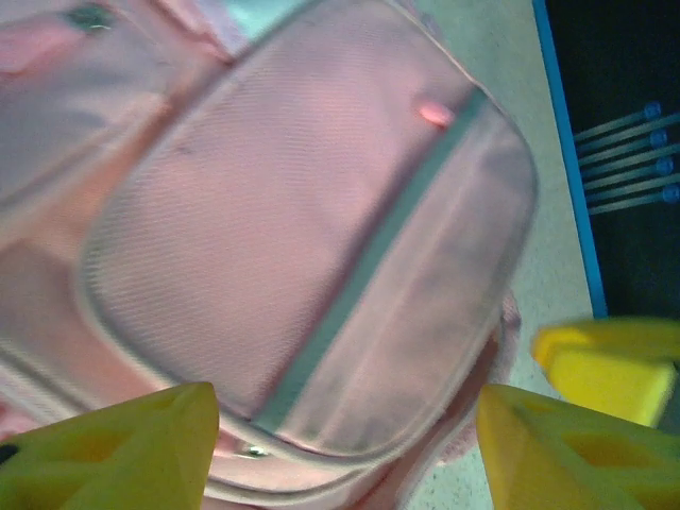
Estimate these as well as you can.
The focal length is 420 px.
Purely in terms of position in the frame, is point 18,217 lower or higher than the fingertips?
Higher.

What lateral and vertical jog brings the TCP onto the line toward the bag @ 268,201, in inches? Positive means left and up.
1.2, 0.8

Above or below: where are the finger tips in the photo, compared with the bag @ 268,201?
Below.

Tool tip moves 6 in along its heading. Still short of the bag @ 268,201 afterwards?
No.

